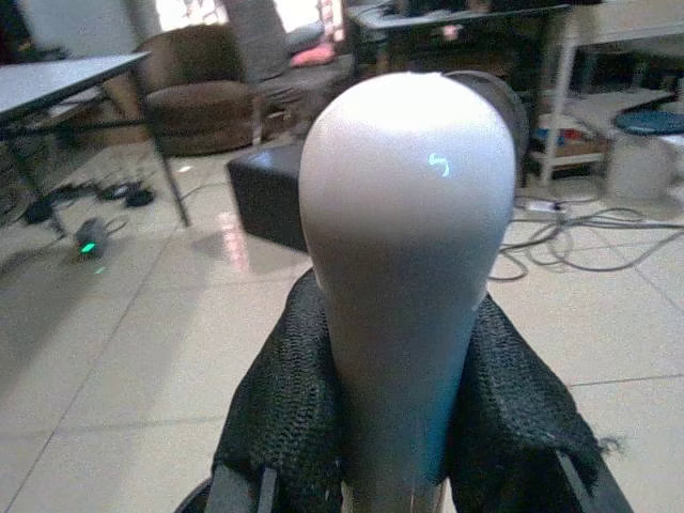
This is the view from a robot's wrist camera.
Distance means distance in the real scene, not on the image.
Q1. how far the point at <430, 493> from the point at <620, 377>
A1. Around 103.3 centimeters, point to point.

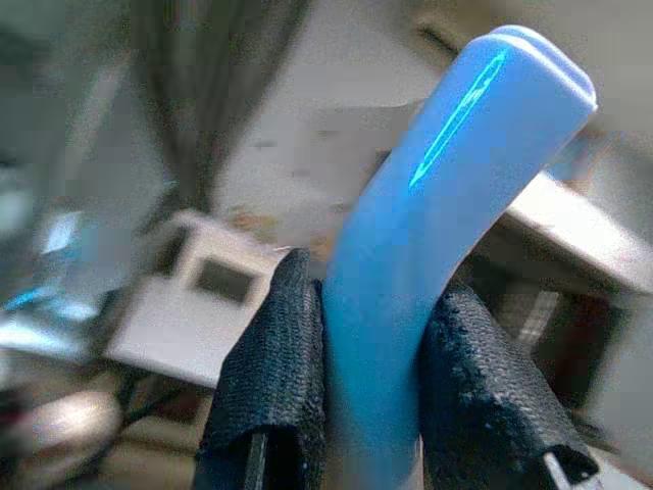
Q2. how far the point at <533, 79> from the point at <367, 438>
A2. Around 6.6 centimeters, point to point.

